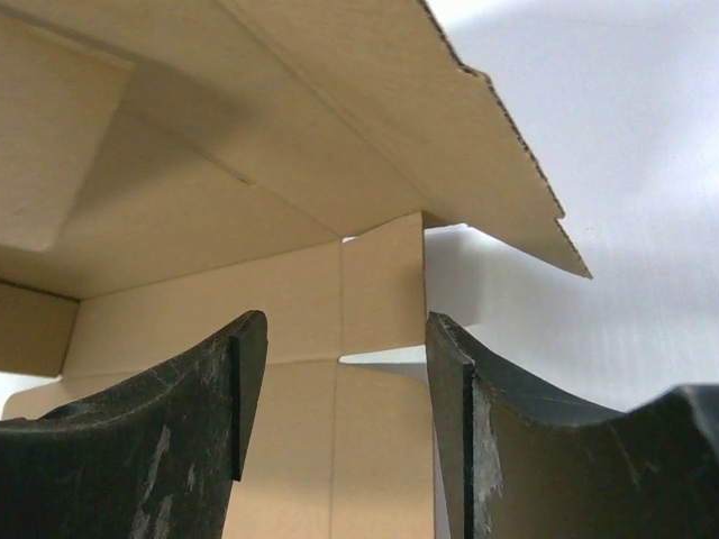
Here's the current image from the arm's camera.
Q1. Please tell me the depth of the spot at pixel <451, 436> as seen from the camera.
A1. 107 mm, roughly.

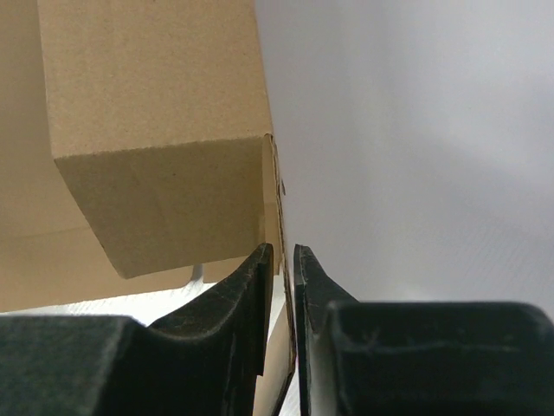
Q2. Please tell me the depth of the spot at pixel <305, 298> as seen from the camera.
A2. 89 mm, roughly.

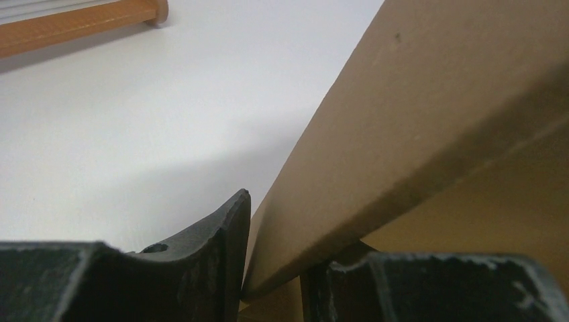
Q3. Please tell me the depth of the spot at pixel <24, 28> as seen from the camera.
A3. 190 mm, roughly.

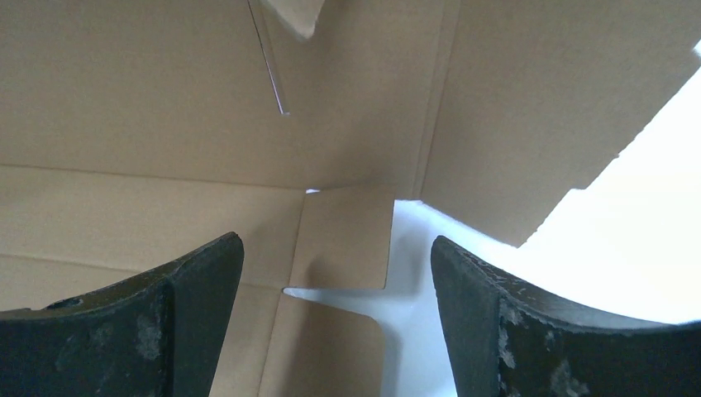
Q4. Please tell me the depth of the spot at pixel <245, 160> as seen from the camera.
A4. 195 mm, roughly.

